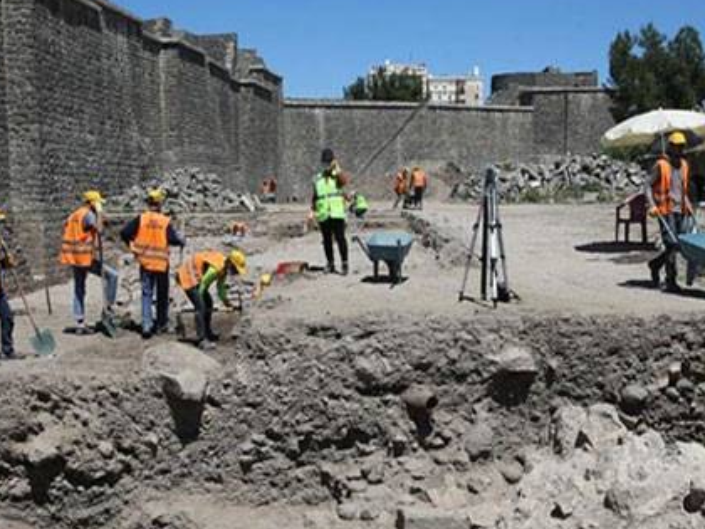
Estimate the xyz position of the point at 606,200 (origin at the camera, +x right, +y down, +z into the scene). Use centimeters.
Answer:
(703, -176, 2931)

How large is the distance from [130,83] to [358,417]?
61.8 feet

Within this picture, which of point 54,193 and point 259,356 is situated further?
point 54,193

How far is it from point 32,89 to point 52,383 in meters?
12.9

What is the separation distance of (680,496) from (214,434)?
12.4 feet

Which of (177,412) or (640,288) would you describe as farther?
(640,288)

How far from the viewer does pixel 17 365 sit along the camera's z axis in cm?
829

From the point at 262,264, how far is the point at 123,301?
90.1 inches

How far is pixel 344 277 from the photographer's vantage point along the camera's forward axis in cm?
1167

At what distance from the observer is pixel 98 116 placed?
23.0 metres

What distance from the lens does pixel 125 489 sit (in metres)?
8.00

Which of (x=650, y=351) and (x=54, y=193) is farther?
(x=54, y=193)

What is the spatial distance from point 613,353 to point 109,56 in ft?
59.7

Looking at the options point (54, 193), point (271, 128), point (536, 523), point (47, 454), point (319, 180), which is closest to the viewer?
point (536, 523)

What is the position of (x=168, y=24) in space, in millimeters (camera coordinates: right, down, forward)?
(-5032, -6560, 28822)

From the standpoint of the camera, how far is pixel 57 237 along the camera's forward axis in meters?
20.5

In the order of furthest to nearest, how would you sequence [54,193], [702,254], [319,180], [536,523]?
1. [54,193]
2. [319,180]
3. [702,254]
4. [536,523]

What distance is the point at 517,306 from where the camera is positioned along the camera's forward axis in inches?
352

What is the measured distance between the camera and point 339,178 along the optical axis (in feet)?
39.1

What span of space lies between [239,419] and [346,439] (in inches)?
34.1

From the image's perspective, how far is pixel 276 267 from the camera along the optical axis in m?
13.2

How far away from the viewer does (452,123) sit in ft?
149

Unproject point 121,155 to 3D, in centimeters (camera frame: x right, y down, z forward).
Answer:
(-540, -255, 2454)
